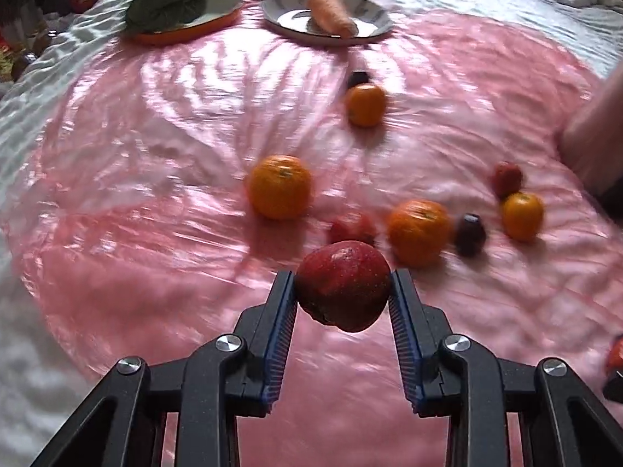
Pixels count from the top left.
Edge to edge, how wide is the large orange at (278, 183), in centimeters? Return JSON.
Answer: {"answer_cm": 4.4}
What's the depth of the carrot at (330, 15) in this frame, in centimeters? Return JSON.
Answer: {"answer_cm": 37.4}
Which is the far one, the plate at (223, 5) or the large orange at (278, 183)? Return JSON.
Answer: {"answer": "plate"}
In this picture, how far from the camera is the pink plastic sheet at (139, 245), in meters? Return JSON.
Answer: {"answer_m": 0.187}
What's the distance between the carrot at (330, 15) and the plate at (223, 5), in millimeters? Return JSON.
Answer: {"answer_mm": 164}
